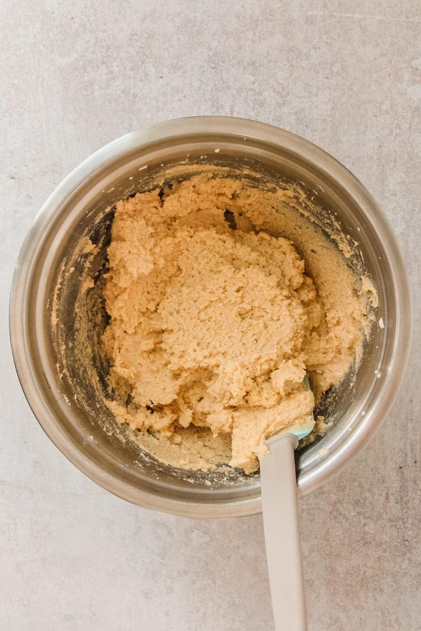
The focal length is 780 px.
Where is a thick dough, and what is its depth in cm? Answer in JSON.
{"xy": [222, 315], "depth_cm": 48.5}
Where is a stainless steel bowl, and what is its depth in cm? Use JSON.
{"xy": [89, 217], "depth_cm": 46.0}
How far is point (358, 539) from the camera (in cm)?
56.1
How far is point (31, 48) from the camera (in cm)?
54.2
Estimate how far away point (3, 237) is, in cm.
55.3
